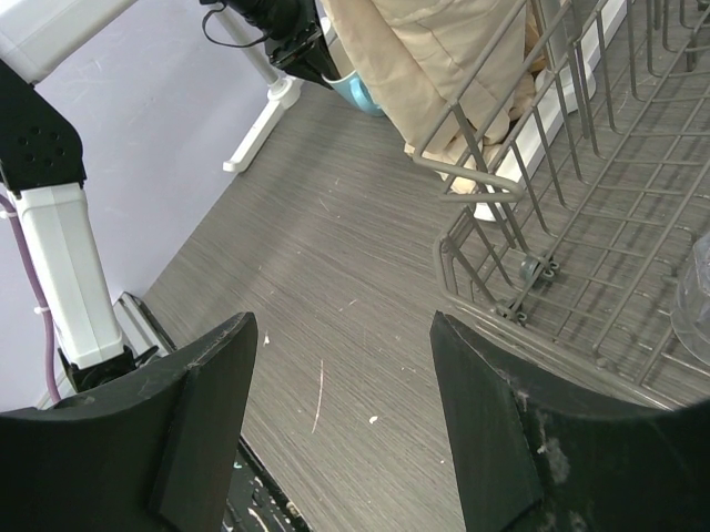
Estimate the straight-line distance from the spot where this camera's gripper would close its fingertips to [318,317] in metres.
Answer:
0.380

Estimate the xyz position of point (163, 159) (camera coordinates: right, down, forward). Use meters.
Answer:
(-0.319, -0.193, 0.747)

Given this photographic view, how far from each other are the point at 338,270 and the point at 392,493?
26.0cm

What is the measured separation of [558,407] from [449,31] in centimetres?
31.3

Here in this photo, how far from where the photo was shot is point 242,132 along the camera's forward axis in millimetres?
816

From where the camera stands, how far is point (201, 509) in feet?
0.322

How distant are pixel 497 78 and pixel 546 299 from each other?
194 mm

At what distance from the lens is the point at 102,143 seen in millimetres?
680

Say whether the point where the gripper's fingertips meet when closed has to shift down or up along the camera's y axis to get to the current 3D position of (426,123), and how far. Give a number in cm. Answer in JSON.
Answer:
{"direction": "up", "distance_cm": 15.2}

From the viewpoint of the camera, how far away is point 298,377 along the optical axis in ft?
1.638

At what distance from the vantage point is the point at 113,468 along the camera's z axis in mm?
63

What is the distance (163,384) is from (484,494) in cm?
7.3

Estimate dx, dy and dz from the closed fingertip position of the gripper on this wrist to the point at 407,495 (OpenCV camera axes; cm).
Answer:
(5.3, 17.7, 22.6)

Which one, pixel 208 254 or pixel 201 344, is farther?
pixel 208 254

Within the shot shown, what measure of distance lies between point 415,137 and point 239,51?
502mm

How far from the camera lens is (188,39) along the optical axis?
69.6cm

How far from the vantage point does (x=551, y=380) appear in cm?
8.8

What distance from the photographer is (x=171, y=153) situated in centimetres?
75.1

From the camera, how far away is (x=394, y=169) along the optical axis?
1.897ft

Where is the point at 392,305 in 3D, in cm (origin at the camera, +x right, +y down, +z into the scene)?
(4.7, 3.8, 47.7)

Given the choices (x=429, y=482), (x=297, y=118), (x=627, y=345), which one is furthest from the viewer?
(x=297, y=118)

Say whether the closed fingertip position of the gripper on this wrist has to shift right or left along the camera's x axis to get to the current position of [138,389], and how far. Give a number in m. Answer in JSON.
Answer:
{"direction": "left", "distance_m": 0.038}

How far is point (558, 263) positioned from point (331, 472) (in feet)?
0.966

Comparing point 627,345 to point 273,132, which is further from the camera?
point 273,132

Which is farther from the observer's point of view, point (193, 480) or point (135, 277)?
point (135, 277)

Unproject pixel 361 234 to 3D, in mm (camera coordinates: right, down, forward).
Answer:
(15, -46, 553)

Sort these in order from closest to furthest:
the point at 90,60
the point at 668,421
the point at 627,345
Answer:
the point at 668,421
the point at 627,345
the point at 90,60
